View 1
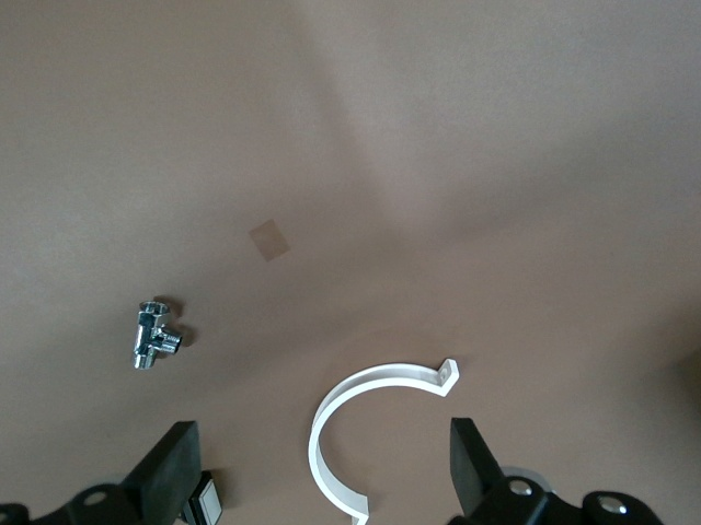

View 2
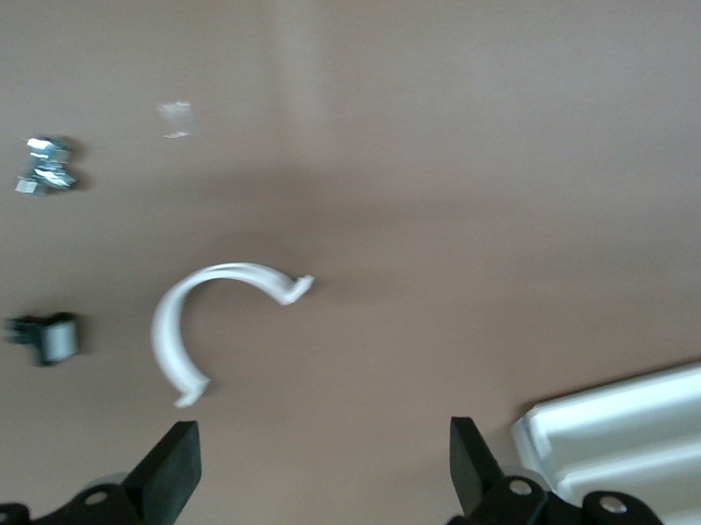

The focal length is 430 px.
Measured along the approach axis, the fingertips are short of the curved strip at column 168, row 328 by 272mm.
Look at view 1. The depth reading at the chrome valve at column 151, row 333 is 358mm.
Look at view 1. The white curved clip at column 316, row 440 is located 241mm from the end effector's fingertips.
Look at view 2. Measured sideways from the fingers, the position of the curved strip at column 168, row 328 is 183mm left.
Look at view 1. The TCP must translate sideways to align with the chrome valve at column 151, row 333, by 161mm left.
